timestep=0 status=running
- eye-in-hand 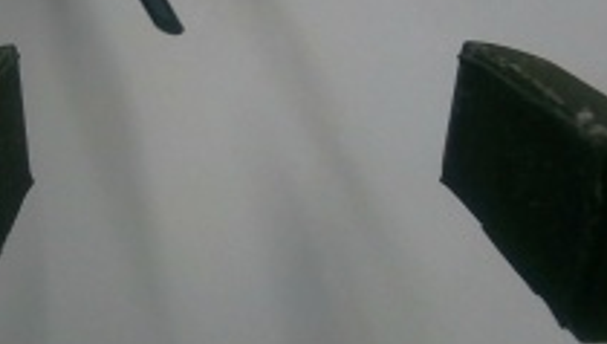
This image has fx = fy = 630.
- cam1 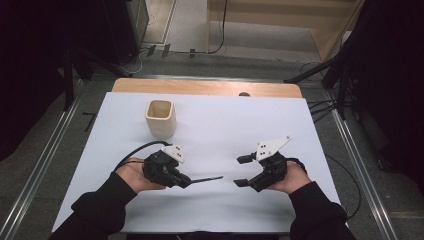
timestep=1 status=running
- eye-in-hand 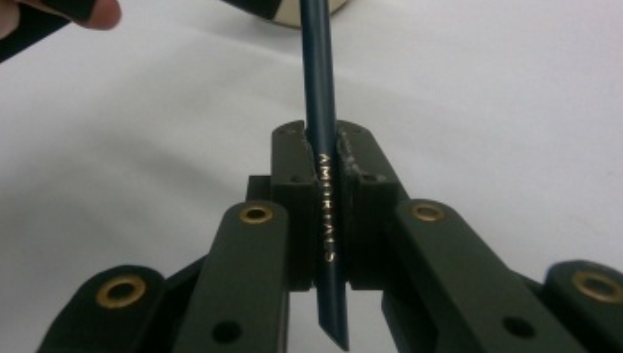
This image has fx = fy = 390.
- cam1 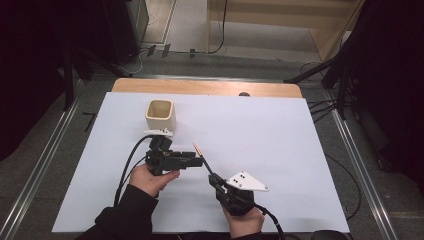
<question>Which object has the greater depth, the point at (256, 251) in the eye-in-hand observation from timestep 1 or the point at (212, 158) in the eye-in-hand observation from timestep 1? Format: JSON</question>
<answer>{"value": "point at (212, 158) in the eye-in-hand observation from timestep 1"}</answer>
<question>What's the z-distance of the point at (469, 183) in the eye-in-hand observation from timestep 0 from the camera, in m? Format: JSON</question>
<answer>{"value_m": 0.105}</answer>
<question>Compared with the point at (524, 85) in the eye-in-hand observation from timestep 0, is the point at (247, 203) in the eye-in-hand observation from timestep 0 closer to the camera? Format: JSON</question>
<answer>{"value": false}</answer>
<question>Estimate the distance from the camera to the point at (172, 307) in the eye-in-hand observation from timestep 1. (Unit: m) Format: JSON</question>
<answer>{"value_m": 0.061}</answer>
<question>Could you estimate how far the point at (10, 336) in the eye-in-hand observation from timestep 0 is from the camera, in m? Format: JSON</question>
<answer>{"value_m": 0.170}</answer>
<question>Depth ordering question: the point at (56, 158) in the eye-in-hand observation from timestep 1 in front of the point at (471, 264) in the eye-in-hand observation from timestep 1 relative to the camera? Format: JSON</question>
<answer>{"value": false}</answer>
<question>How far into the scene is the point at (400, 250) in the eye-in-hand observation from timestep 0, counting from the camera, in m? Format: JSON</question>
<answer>{"value_m": 0.184}</answer>
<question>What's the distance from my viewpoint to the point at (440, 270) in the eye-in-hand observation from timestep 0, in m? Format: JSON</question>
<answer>{"value_m": 0.181}</answer>
